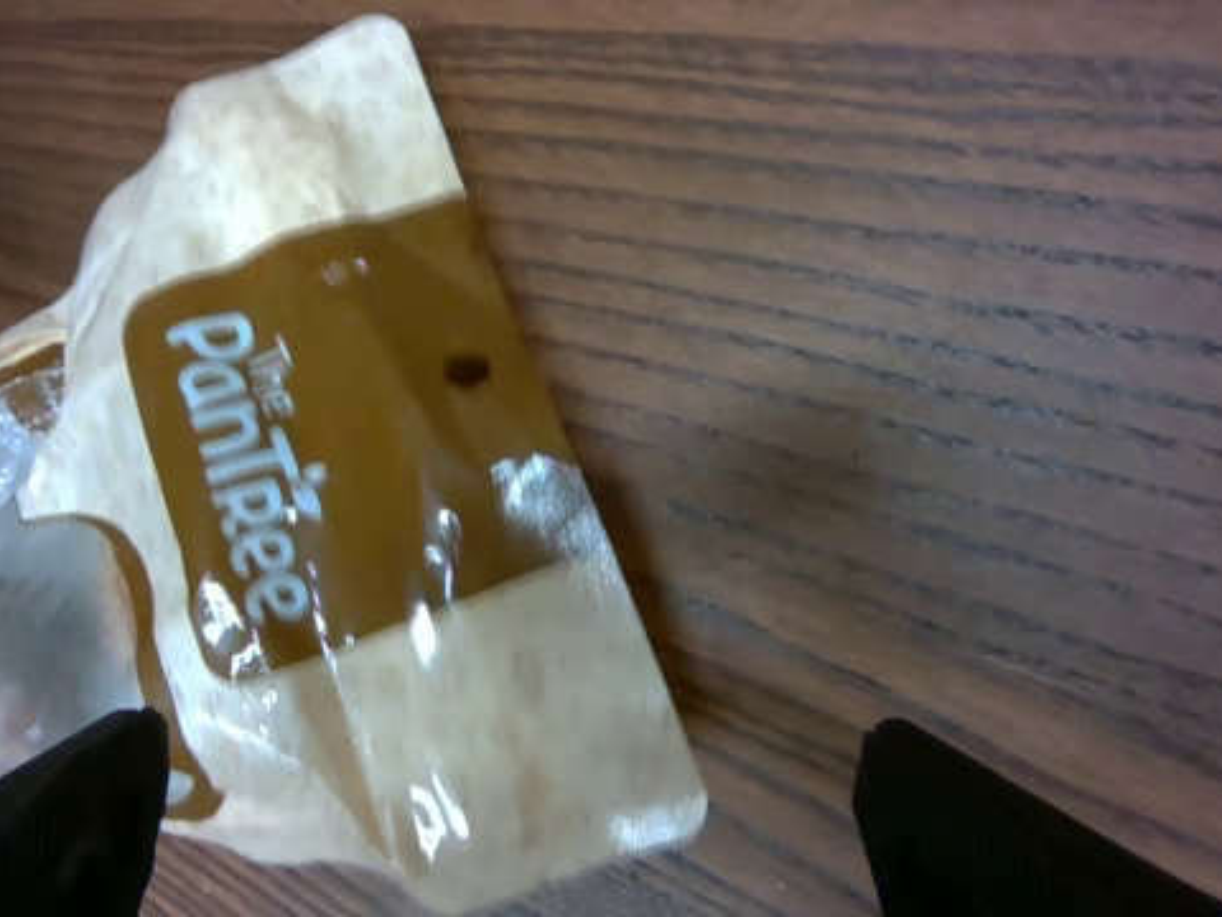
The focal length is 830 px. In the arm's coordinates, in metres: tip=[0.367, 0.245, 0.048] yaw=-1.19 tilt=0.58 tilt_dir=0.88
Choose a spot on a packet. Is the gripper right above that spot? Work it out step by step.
Packet: pixel (296, 556)
Spot straight below the gripper: (584, 695)
Error right in the picture ~ -0.043 m
Error up in the picture ~ 0.021 m
Picture right, in the arm's axes = (cos(yaw), sin(yaw)) = (cos(-1.19), sin(-1.19)) = (0.372, -0.928)
Picture up, in the arm's axes = (-sin(yaw), cos(yaw)) = (0.928, 0.372)
Move = error right * picture right + error up * picture up = -0.043 * (0.372, -0.928) + 0.021 * (0.928, 0.372) = (0.003, 0.048) m
New position = tip + move = (0.367, 0.245) + (0.003, 0.048) = (0.370, 0.293) m
Distance to move = sqrt(0.003**2 + 0.048**2) = 0.048 m
Lined up (within 0.02 m)? 0.048 >= 0.02, so no
